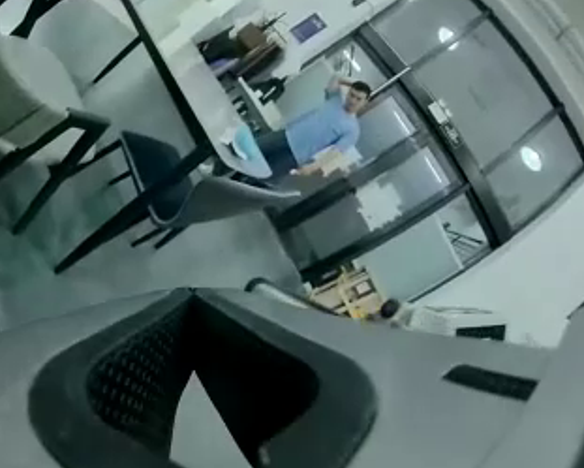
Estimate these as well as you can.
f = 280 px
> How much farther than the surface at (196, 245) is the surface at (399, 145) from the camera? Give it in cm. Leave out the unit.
192
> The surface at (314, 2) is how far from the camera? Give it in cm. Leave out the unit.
324
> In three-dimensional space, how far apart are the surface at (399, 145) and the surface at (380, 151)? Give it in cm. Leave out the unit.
26
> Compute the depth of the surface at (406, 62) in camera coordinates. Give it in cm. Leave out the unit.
356
